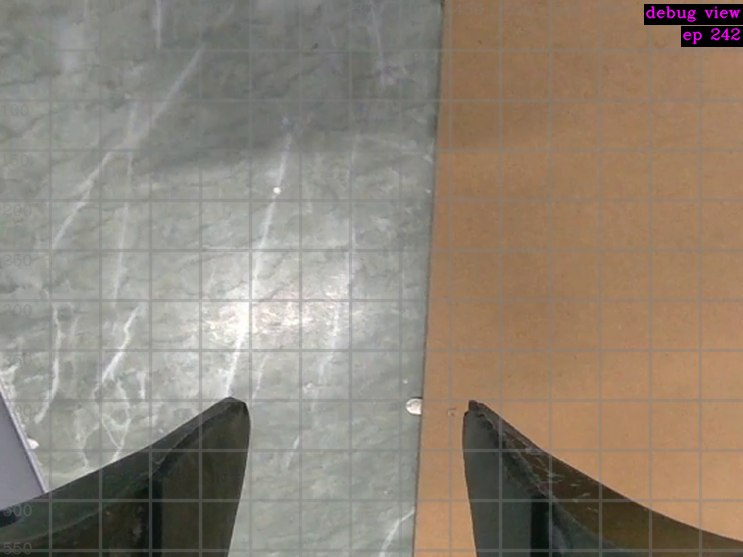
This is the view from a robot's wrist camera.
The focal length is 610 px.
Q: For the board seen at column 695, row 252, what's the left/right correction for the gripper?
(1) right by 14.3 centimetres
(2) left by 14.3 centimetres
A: 1
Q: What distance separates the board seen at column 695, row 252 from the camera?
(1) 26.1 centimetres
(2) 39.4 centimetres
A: 1
